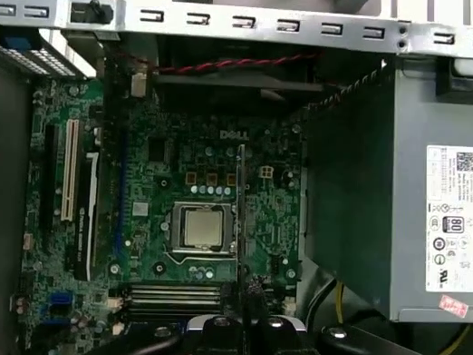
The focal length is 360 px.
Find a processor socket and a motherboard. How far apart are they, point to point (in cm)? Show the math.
Processor socket: pixel (200, 226), depth ≈ 31.8 cm
Motherboard: pixel (130, 235), depth ≈ 31.9 cm
Gap in the image plane ≈ 6.3 cm
Depth gap = 31.9 − 31.8 = 0.1 cm
Straight-line distance = √(gap in the image plane² + depth gap²) = √(6.3² + 0.1²) = 6.3 cm
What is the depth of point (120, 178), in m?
0.30
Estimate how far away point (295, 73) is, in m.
0.19
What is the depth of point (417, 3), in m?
0.36
